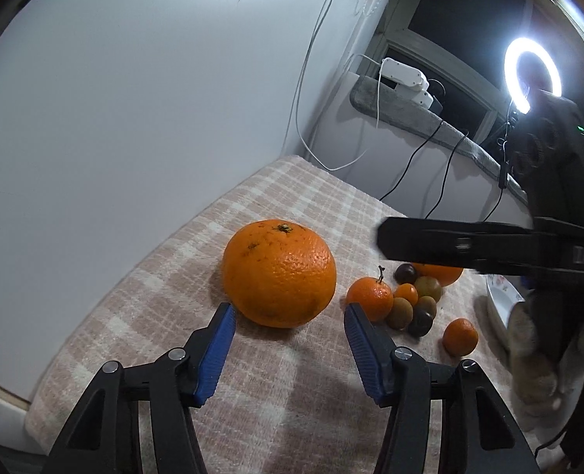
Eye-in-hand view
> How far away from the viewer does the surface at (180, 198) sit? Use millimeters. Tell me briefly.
From the lens, the surface at (180, 198) is about 168 mm away.
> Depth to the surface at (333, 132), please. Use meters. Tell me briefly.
The depth of the surface at (333, 132) is 0.513 m.
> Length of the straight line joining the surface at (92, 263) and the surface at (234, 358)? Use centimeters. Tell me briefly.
The distance of the surface at (92, 263) from the surface at (234, 358) is about 10.0 cm.
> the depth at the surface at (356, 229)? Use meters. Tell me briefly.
In this image, the depth of the surface at (356, 229) is roughly 0.281 m.
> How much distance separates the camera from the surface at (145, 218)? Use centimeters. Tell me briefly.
The surface at (145, 218) lies at roughly 13.7 cm from the camera.
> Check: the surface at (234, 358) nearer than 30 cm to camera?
yes
